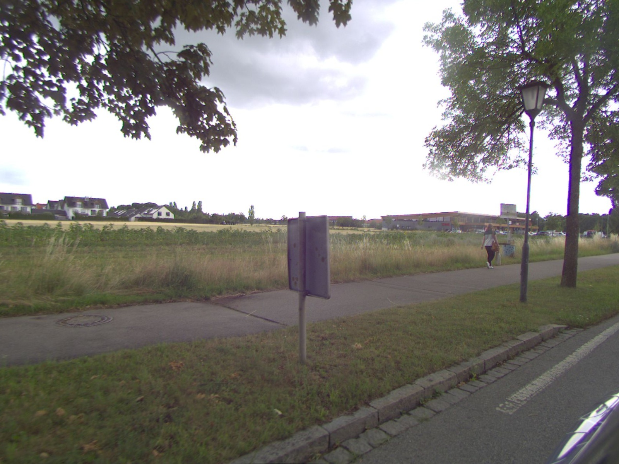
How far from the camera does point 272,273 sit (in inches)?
390

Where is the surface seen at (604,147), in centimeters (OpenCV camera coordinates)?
(851, -236, 1172)

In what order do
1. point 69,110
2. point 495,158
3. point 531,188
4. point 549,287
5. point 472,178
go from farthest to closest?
point 495,158 > point 472,178 > point 549,287 > point 531,188 > point 69,110

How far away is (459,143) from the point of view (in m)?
12.0

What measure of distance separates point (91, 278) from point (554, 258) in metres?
21.2

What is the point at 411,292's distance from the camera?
9.07 m

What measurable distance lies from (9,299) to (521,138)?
13.7 metres

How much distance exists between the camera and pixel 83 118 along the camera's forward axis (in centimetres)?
418

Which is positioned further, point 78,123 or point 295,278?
point 295,278

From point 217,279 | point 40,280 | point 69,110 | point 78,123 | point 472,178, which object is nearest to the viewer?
point 69,110

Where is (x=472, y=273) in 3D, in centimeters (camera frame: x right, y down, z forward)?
(526, 131, 1287)

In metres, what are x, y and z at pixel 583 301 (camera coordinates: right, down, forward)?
(5.19, 1.27, 7.72)

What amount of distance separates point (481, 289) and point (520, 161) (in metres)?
4.93

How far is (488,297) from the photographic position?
8.11 metres

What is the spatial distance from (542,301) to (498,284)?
2.96 meters

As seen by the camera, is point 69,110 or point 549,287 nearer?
point 69,110

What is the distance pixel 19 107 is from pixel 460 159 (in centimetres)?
1060

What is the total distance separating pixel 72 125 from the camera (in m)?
4.32

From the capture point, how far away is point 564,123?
11210 millimetres

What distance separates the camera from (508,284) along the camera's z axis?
33.2ft

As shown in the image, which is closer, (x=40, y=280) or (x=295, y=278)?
(x=40, y=280)

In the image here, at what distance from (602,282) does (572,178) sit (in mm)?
3003

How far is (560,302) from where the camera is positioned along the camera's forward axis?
7.61 m
